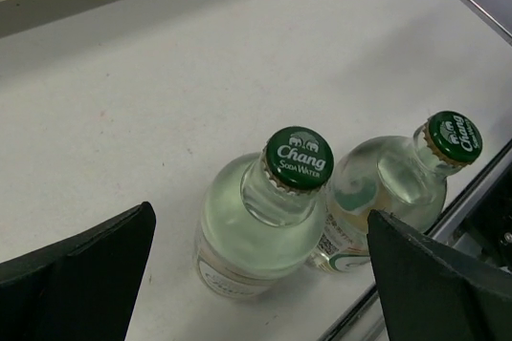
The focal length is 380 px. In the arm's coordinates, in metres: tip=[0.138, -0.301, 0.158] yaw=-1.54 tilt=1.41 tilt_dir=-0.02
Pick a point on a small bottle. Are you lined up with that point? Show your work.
Small bottle: at (261, 223)
Going straight down, the gripper lands at: (241, 243)
Gap right in the image ≈ 0.006 m
Gap up in the image ≈ 0.005 m
Image right, in the arm's axes = (cos(yaw), sin(yaw)) = (cos(-1.54), sin(-1.54)) = (0.031, -1.000)
Image up, in the arm's axes = (-sin(yaw), cos(yaw)) = (1.000, 0.031)
Move = gap right · image right + gap up · image up = 0.006 · (0.031, -1.000) + 0.005 · (1.000, 0.031) = (0.005, -0.006) m
New position = tip + move = (0.138, -0.301) + (0.005, -0.006) = (0.143, -0.307) m
Distance to move = √(0.005² + (-0.006)²) = 0.008 m
Lined up (within 0.02 m)? 0.008 < 0.02, so yes
